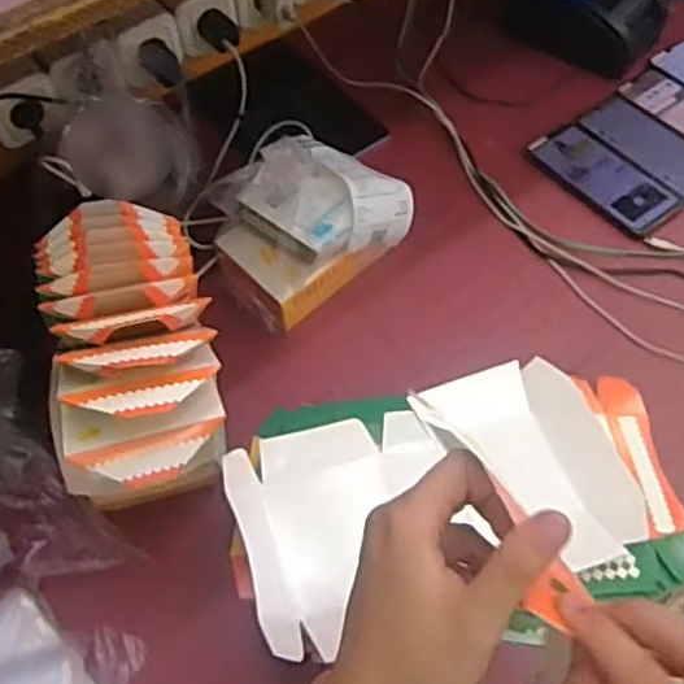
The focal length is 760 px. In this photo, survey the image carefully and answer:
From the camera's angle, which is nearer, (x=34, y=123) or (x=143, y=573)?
(x=143, y=573)

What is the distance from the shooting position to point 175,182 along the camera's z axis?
0.791m

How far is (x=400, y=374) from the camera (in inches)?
30.57

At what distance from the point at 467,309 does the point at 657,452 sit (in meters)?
0.222

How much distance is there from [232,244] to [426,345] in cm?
22.5

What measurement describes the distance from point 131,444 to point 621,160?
0.659 metres

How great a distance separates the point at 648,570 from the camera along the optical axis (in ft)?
2.086

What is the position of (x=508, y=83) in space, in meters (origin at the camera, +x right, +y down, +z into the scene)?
(0.215, -0.341, 0.959)

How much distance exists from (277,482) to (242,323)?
0.218 m

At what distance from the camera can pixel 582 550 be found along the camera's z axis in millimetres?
637

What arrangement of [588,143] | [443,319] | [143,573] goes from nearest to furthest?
1. [143,573]
2. [443,319]
3. [588,143]

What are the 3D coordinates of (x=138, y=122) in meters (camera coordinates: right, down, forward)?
(-0.215, -0.232, 0.754)

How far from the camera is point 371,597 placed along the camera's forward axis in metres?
0.320

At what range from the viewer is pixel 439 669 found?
0.982 feet

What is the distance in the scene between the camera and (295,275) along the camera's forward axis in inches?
29.63

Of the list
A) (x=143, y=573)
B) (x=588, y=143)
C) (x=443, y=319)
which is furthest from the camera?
(x=588, y=143)

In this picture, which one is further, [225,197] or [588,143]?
[588,143]

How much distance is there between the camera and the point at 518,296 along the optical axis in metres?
0.799

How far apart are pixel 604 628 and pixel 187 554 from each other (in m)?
0.443

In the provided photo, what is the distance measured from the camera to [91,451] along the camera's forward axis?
20.22 inches

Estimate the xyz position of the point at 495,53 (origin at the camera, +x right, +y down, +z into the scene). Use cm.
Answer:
(20.7, -39.6, 99.3)

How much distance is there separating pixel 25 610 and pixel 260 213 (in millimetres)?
400
